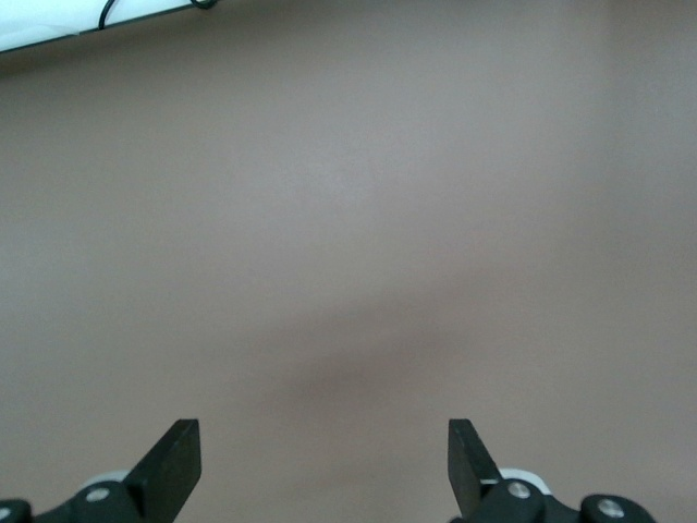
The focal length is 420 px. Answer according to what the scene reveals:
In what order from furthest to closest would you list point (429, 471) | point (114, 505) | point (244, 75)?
1. point (429, 471)
2. point (244, 75)
3. point (114, 505)

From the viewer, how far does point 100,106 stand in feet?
1.905

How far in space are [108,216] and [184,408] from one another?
296mm

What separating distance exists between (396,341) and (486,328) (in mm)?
132

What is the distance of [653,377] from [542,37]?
0.520m

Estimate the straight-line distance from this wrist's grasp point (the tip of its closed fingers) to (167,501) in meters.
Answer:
0.060

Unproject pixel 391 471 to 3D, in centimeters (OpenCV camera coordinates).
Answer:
(5.9, 30.6, 62.7)

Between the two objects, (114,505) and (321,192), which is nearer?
(114,505)

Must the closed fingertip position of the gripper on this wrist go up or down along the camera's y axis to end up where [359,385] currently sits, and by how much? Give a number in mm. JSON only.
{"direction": "down", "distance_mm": 111}

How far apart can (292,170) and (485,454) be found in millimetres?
521

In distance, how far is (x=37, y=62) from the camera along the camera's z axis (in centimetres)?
57.5

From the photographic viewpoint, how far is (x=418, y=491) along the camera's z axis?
24.82 inches

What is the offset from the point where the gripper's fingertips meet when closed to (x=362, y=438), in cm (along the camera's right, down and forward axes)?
(2.5, 19.3, 45.8)

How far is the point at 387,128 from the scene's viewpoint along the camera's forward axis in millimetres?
590

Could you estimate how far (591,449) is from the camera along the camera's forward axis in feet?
2.067

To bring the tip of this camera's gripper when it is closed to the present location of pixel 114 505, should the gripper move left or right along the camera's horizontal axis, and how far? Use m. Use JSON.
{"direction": "left", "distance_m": 0.047}

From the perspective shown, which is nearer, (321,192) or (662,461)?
(321,192)

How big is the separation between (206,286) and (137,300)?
0.101 meters

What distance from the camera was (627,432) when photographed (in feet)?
2.063

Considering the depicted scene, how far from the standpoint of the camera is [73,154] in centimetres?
58.5

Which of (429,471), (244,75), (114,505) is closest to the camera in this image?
(114,505)

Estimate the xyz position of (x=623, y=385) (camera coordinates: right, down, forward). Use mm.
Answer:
(405, 177, 623)

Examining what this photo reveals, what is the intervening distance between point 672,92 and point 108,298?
0.854m

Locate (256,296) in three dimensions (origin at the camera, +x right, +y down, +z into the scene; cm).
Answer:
(-13.6, 4.4, 60.4)

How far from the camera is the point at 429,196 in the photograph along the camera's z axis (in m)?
0.598

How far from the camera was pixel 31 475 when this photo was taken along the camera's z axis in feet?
2.031

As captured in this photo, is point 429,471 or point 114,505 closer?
point 114,505
